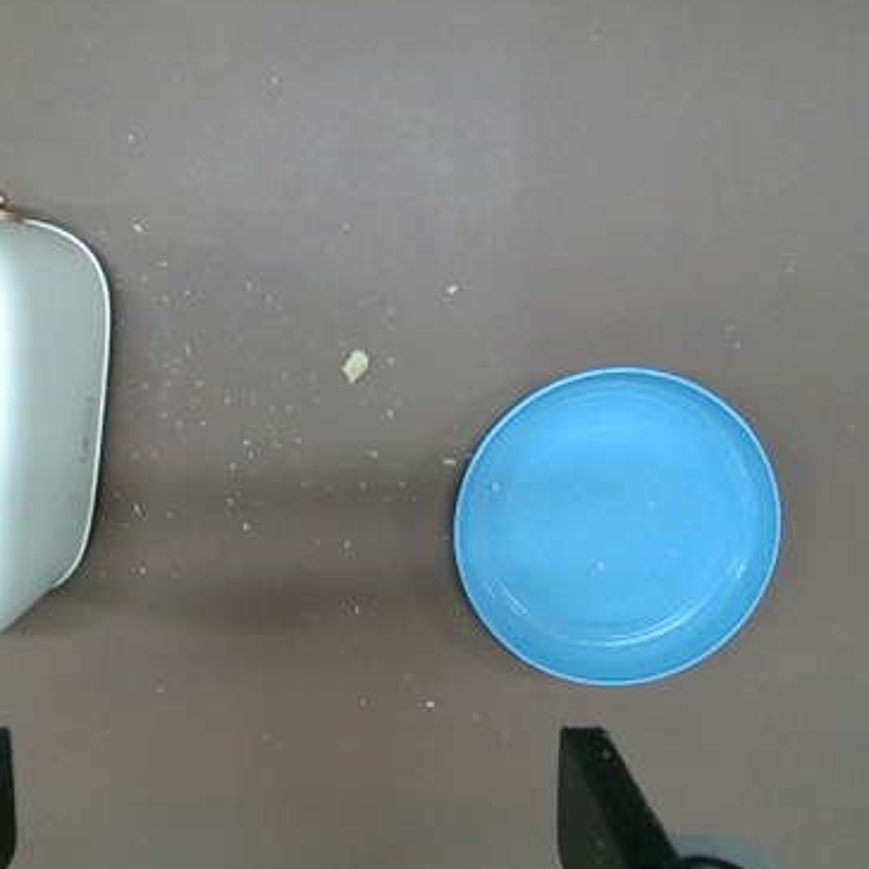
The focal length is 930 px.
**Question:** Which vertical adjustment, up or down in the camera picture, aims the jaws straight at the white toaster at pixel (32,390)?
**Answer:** up

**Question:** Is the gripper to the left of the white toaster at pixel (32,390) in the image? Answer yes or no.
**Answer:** no

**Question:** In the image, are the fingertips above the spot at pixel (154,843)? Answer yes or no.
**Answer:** yes

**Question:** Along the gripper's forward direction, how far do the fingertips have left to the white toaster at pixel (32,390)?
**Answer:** approximately 283 millimetres

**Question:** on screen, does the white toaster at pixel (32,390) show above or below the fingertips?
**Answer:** above

